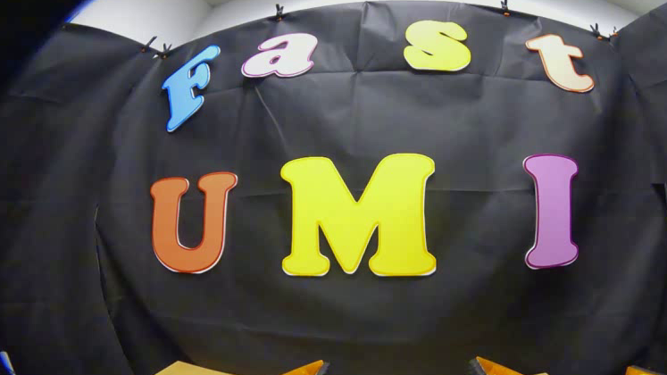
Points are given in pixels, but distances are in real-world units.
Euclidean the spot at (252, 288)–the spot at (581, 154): 86.9 cm
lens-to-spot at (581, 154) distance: 48.0 cm
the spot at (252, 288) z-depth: 60.6 cm
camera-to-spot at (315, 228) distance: 59.1 cm
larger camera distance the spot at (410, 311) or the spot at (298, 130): the spot at (298, 130)
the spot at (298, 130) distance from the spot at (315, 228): 25.8 cm
